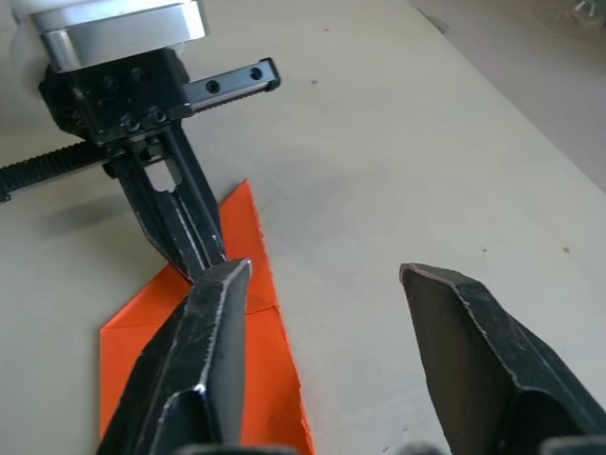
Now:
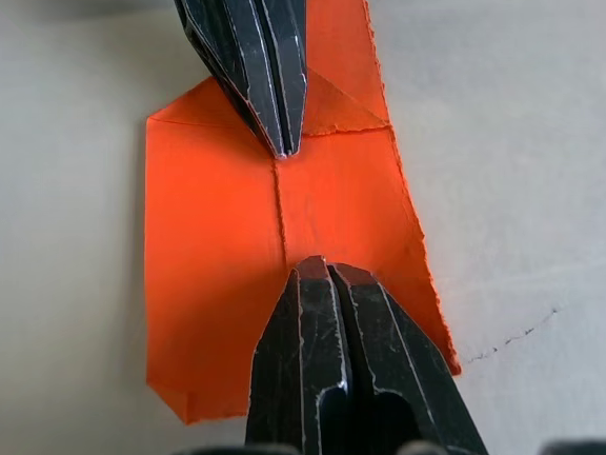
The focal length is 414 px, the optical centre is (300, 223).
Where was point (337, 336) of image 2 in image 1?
on the gripper
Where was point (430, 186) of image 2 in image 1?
[308, 346]
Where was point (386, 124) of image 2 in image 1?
[272, 305]
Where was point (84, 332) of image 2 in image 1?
out of view
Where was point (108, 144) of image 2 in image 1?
[74, 349]
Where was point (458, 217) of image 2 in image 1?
[328, 367]
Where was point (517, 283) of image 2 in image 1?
[374, 411]
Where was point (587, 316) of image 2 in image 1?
[426, 428]
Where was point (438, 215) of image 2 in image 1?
[314, 367]
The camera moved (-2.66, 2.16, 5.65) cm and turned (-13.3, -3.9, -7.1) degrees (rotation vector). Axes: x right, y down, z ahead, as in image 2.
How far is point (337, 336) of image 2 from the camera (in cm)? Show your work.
In image 1: it moves with the camera, so can't triangulate
Depth by eye ≈ 6.7 cm
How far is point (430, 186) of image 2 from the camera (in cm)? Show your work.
In image 1: (308, 346)
Lens distortion: small
With the camera's turn undone = (308, 346) rotated by (13.3, 3.9, 7.1) degrees = (327, 249)
Parallax in x = 327 − 430 = -103 px
Pixels from centre = 327 − 300 = 27 px
Depth = (focal length × move right − pixels from centre × move ahead) ÷ parallax = (414 × (-2.66) − 27 × 5.65) ÷ (-103) = (-1101.24 − 152.55) ÷ (-103) = -1253.79 ÷ (-103) = 12.2 cm
